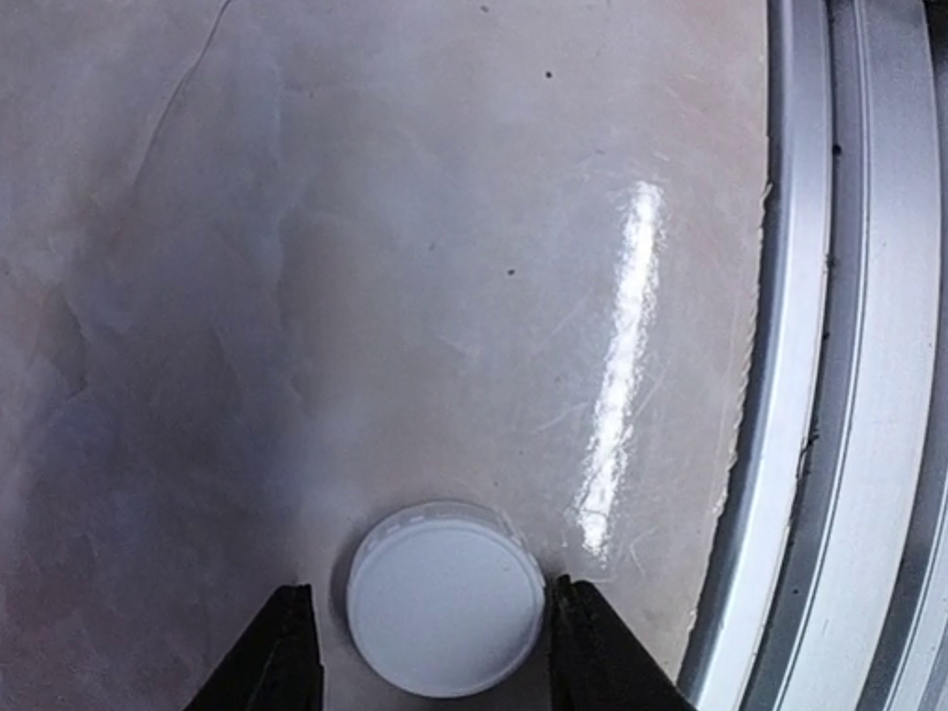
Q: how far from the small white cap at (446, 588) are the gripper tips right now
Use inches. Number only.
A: 0.5
